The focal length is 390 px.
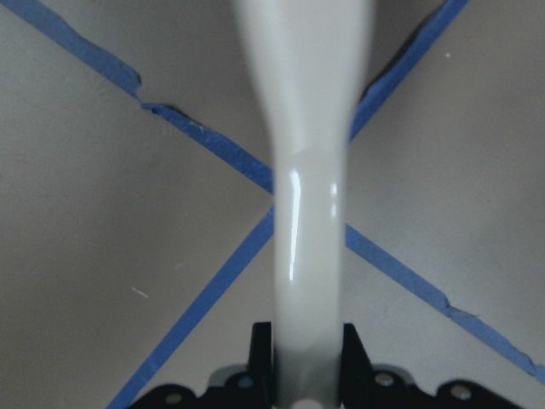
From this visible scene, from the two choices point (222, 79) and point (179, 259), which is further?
point (179, 259)

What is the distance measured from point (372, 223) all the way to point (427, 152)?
4.3cm

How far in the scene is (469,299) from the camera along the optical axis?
0.217 m

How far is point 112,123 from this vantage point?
17.4 centimetres

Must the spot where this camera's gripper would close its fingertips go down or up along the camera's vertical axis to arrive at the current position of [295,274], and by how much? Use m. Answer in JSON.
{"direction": "up", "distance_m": 0.036}

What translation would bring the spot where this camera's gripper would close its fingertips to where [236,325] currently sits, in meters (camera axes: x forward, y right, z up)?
(0.059, -0.034, -0.009)

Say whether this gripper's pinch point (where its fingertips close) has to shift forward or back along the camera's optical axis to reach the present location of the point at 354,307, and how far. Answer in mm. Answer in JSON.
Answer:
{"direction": "forward", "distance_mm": 56}

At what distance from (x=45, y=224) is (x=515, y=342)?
10.44 inches

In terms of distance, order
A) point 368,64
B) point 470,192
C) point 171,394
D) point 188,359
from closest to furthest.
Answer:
point 171,394 < point 368,64 < point 470,192 < point 188,359

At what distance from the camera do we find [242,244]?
199mm

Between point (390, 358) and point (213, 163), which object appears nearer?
point (213, 163)

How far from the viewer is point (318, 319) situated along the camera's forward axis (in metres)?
0.129

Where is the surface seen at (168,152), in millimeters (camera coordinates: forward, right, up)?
(180, -50, 22)

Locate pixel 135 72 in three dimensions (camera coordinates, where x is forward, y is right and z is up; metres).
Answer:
(0.167, -0.060, 0.055)

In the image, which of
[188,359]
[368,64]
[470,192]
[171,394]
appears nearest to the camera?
[171,394]

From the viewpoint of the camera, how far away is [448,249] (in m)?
0.204

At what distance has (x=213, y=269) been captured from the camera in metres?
0.204

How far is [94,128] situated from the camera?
0.573ft

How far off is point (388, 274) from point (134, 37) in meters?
0.165

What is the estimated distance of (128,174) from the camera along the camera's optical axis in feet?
0.602

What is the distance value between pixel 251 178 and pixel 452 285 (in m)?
0.123

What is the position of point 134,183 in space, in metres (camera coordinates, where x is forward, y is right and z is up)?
(0.185, -0.067, 0.009)

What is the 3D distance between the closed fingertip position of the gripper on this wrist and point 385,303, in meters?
0.074

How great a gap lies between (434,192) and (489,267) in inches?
2.22

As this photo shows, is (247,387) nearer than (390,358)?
Yes

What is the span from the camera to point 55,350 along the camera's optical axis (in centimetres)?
22.1
